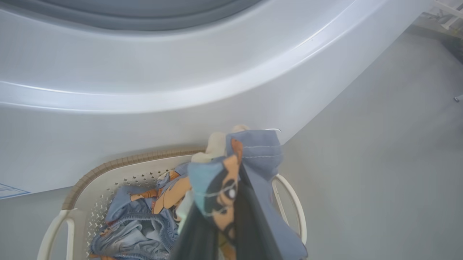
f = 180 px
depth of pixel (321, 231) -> ~38.9 cm
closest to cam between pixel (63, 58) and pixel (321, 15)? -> pixel (63, 58)
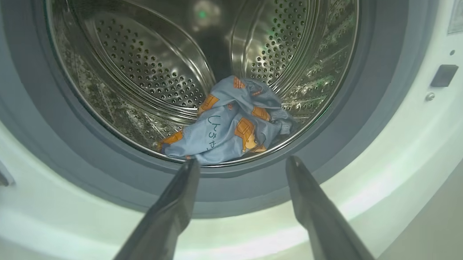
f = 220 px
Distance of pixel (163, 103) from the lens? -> ~56.0 cm
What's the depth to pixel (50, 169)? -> ~16.7 cm
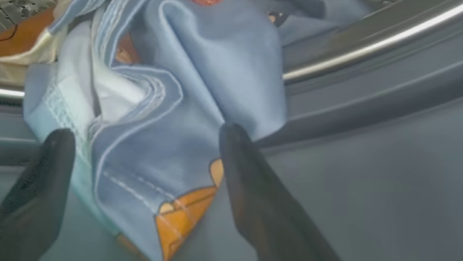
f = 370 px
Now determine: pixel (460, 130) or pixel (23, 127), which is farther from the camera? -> pixel (460, 130)
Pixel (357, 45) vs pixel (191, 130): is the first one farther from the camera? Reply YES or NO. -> YES
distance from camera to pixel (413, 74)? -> ~13.9 cm
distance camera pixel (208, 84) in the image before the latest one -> ~53.9 cm
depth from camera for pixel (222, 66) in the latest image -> ~9.9 cm
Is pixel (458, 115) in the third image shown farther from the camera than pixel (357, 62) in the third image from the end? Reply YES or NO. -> NO
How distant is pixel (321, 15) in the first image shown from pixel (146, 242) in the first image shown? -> ~36.6 cm
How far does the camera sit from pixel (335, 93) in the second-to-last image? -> ~26.4 cm
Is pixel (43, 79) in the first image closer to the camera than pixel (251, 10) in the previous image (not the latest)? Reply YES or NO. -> YES
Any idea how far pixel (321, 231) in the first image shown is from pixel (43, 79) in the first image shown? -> ~51.6 cm
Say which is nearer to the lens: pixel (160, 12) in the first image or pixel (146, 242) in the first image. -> pixel (160, 12) in the first image
